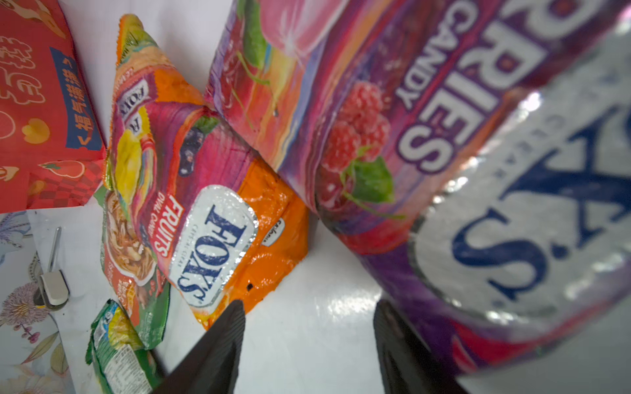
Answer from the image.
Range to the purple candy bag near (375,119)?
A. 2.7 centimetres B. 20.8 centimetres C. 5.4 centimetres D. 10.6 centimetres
C. 5.4 centimetres

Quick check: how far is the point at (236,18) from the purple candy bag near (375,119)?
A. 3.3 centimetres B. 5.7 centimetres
B. 5.7 centimetres

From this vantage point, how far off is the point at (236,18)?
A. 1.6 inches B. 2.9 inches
B. 2.9 inches

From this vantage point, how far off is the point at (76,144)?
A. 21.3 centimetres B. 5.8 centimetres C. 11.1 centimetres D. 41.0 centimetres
A. 21.3 centimetres

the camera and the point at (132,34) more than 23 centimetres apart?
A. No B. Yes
A. No

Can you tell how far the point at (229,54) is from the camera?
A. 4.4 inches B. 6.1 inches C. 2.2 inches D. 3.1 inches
D. 3.1 inches

